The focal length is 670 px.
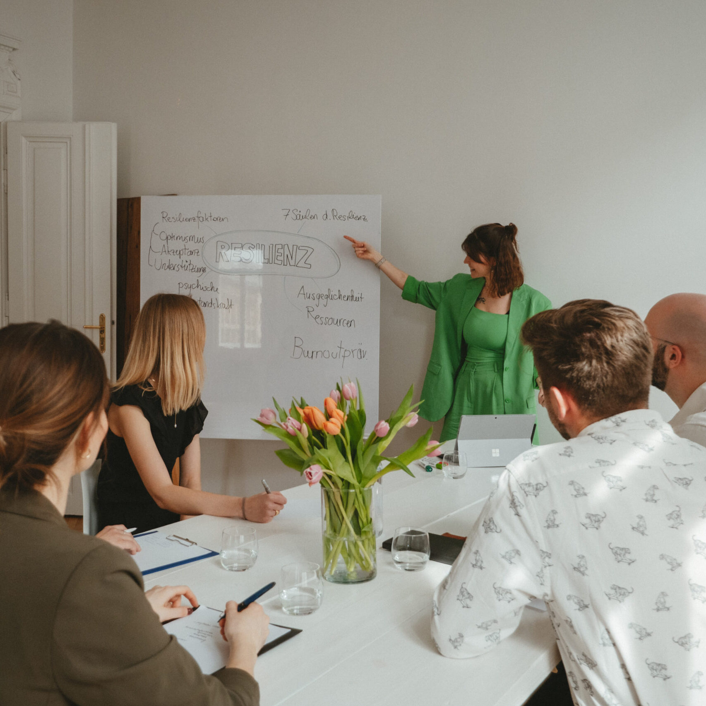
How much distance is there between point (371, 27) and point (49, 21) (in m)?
2.06

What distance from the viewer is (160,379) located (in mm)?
1960

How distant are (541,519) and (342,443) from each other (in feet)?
1.44

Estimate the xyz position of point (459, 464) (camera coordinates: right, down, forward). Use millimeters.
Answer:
(334, 350, 2088)

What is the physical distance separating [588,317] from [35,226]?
3624 millimetres

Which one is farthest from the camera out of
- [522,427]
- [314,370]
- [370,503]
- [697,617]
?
[314,370]

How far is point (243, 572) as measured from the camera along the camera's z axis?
139 cm

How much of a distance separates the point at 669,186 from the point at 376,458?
2270 mm

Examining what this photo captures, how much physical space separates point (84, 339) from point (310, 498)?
1.18m

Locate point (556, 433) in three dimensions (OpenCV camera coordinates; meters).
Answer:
(0.98, 0.39, 3.21)

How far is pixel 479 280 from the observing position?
3.11m

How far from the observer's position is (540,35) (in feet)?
10.2

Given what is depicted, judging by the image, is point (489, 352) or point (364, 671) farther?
point (489, 352)

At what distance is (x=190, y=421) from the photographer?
214cm

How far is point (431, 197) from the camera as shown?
11.1 feet

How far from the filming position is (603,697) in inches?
41.2

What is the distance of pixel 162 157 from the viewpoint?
156 inches

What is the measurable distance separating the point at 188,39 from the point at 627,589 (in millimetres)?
3810

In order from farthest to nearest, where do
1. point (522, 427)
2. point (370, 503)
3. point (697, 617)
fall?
point (522, 427)
point (370, 503)
point (697, 617)

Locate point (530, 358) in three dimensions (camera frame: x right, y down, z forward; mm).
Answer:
(806, 24, 3023)

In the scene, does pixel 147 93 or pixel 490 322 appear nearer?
pixel 490 322

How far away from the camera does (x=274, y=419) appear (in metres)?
1.38

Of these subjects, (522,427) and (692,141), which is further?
(692,141)
